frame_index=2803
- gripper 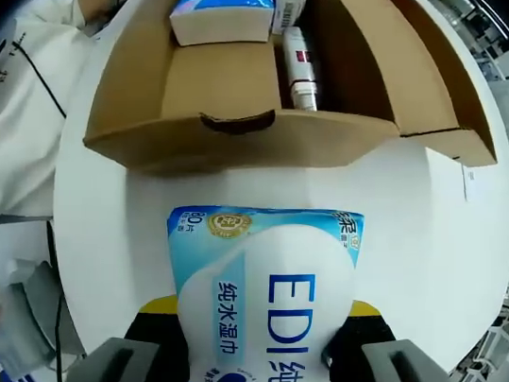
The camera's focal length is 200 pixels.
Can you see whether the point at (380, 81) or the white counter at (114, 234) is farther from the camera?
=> I'd go with the white counter at (114, 234).
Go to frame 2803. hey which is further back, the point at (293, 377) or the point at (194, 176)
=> The point at (194, 176) is further away.
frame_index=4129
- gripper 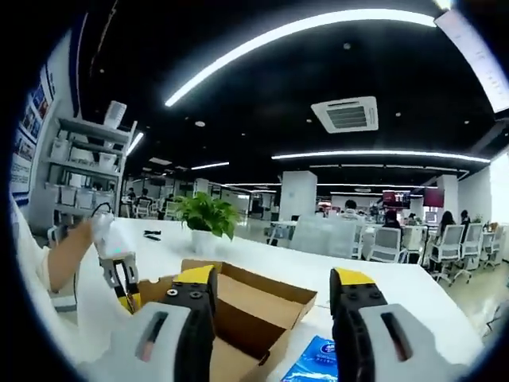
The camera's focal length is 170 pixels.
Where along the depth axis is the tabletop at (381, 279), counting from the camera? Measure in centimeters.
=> About 53.6cm from the camera.
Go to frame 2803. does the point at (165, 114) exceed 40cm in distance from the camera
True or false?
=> false
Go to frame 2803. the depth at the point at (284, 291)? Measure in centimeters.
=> About 6.6cm.
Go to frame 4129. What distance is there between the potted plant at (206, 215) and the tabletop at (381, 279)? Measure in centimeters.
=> Looks like 88.6cm.
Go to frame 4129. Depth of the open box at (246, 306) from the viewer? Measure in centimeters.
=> 26.3cm from the camera.
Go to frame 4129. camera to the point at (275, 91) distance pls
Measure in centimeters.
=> Roughly 207.7cm.
